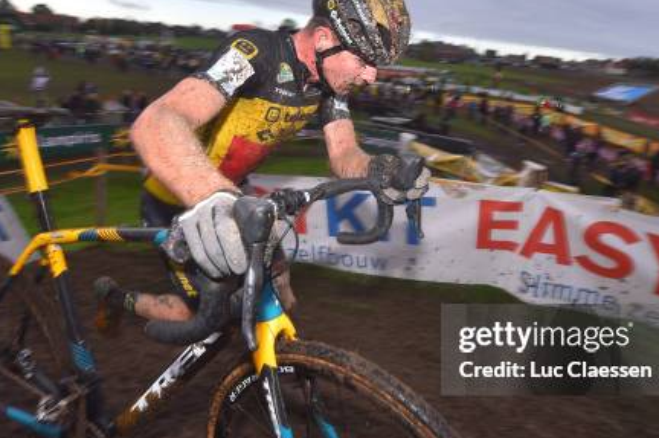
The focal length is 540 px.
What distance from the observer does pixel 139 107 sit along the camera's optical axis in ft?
65.4

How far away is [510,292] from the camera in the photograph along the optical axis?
711 centimetres

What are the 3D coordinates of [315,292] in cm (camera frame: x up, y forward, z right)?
(-93, 682, -18)

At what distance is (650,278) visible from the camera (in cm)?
619

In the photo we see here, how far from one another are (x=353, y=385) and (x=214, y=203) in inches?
28.9

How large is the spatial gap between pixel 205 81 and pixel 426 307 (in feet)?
16.1

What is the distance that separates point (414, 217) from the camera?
7.21 ft

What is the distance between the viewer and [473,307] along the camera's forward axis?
669cm

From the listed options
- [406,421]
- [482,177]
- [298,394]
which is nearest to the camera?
[406,421]

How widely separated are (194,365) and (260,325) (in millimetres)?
555

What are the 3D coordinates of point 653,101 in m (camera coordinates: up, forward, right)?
(10.31, 46.72, 28.48)

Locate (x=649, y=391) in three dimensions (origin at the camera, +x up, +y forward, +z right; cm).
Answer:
(-156, 469, 289)

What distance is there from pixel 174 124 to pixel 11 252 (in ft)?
19.7

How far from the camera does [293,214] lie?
6.07ft

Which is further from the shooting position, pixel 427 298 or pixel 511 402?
pixel 427 298

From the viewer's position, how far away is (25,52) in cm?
5606

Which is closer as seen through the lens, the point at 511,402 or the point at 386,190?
the point at 386,190

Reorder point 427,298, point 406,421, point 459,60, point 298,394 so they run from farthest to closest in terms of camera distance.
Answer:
point 459,60, point 427,298, point 298,394, point 406,421

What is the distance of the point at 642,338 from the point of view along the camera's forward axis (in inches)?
238

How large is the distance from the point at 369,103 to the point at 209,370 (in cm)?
2459

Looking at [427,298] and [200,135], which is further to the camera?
[427,298]

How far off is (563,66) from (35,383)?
262 feet

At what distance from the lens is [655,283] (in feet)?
20.2
